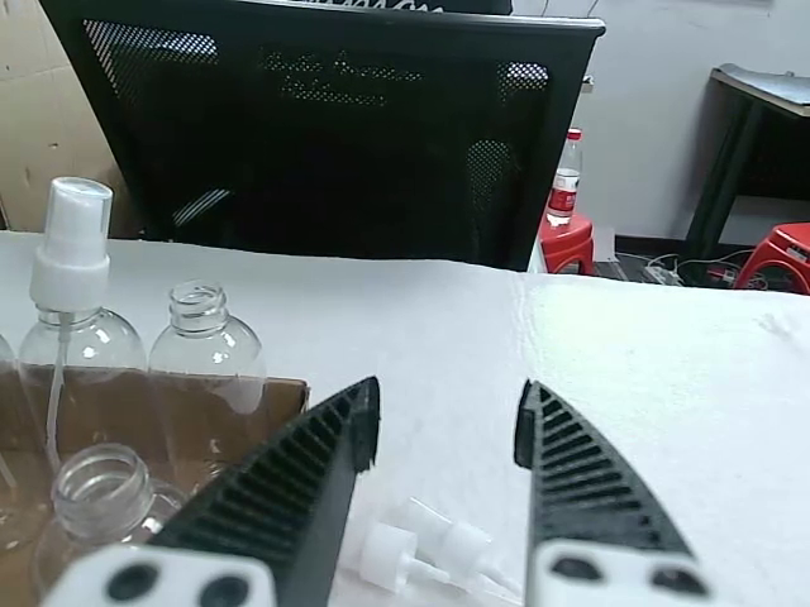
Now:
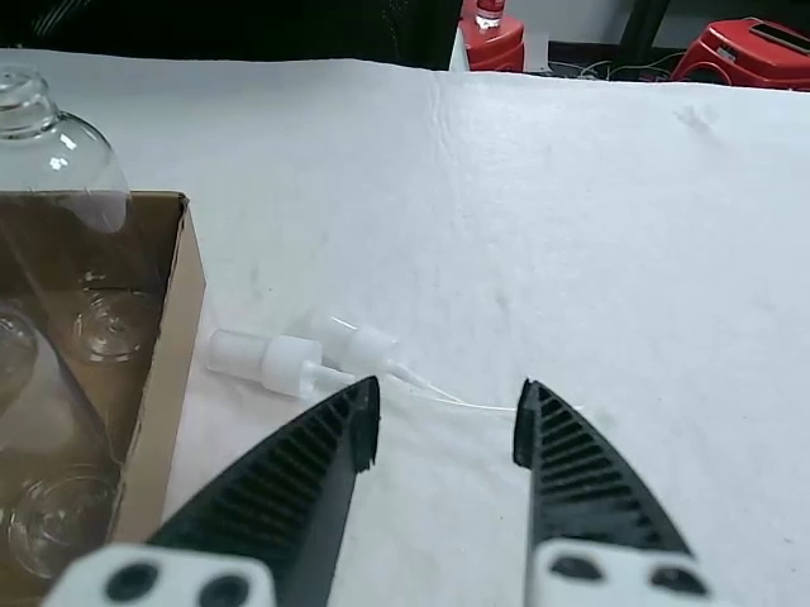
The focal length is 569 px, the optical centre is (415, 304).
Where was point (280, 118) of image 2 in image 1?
[382, 310]
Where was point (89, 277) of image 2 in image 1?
[215, 450]
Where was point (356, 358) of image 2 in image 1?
[451, 555]
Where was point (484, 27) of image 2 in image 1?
[554, 224]
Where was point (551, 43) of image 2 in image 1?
[617, 237]
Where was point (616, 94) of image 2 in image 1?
[697, 300]
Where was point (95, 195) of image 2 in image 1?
[245, 386]
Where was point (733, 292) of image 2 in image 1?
out of view
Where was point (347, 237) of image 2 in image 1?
[440, 425]
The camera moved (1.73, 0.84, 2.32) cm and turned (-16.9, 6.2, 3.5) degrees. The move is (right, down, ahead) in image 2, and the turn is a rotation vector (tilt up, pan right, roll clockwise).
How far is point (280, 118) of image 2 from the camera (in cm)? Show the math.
In image 1: (382, 310)
Lens distortion: small
Without the rotation = (382, 310) rotated by (16.9, -6.2, -3.5) degrees = (312, 141)
Shift in x = 312 - 280 = 32 px
Pixels from centre = 312 - 415 = -103 px
Depth = (focal length * move right - pixels from centre * move ahead) / shift = (569 * 1.73 - (-103) * 2.32) / 32 = (984.37 - (-238.96)) / 32 = 1223.33 / 32 = 38.2 cm
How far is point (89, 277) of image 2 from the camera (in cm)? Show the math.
In image 1: (215, 450)
Lens distortion: small
Without the rotation = (215, 450) rotated by (16.9, -6.2, -3.5) degrees = (155, 295)
Shift in x = 155 - 89 = 66 px
Pixels from centre = 155 - 415 = -260 px
Depth = (focal length * move right - pixels from centre * move ahead) / shift = (569 * 1.73 - (-260) * 2.32) / 66 = (984.37 - (-603.2)) / 66 = 1587.57 / 66 = 24.1 cm
